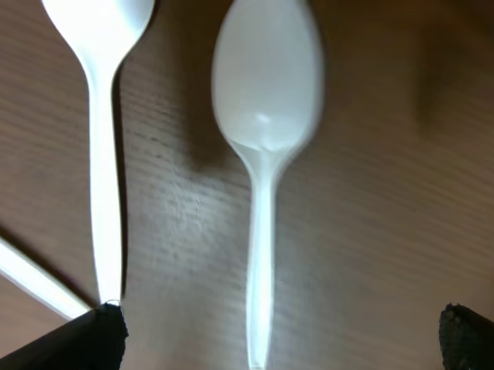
[request] Relative to my fingertips, how far to the side is the spoon @ (266, 71)?
[reply] 0.3 centimeters to the left
[request] How far past the fingertips, in the pointing direction, is the spoon @ (266, 71)?
[reply] 6.3 centimeters
